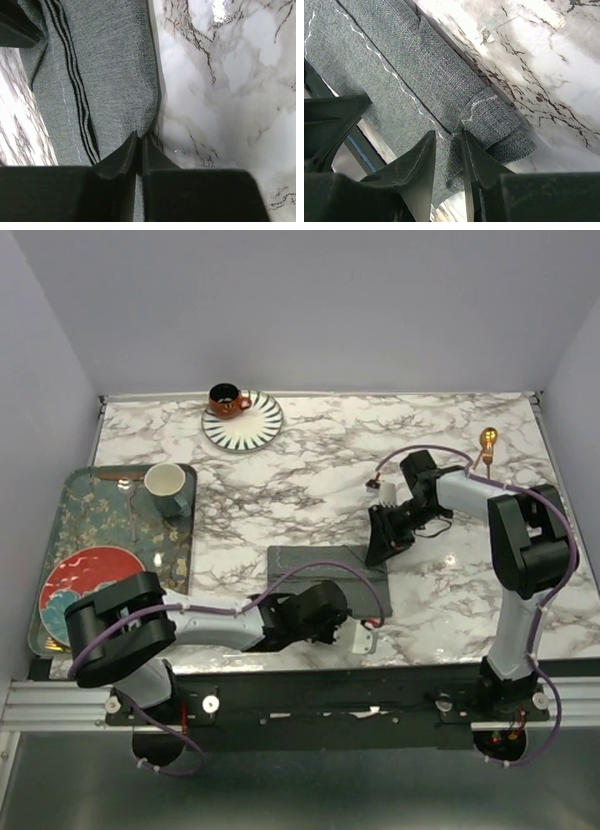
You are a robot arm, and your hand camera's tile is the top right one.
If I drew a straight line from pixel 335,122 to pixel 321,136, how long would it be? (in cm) I'd say 1.9 centimetres.
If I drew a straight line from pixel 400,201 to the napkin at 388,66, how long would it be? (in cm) I'd say 12.6 centimetres.
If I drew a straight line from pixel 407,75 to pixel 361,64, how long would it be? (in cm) I'd say 6.7 centimetres.
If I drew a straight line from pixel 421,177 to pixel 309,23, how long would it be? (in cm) I'd say 23.0 centimetres.
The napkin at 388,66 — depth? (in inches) Estimated at 6.7 inches.
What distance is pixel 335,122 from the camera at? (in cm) Pixel 335,122 sits about 22.9 centimetres away.
